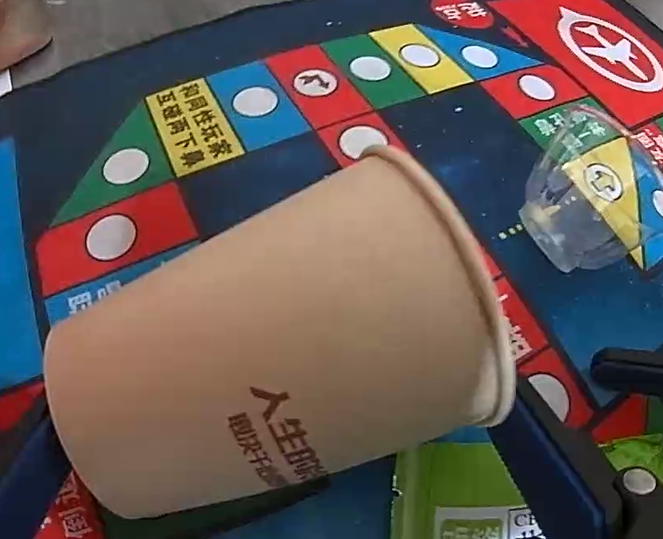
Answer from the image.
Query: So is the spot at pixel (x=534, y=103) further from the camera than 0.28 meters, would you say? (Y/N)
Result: N
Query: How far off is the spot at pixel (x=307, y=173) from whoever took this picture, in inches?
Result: 7 inches
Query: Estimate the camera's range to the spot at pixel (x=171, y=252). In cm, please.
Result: 16 centimeters
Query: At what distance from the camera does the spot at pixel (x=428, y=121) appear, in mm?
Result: 201 millimeters
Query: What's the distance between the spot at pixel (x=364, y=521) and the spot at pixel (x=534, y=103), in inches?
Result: 8 inches
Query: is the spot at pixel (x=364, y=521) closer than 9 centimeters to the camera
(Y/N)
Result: N
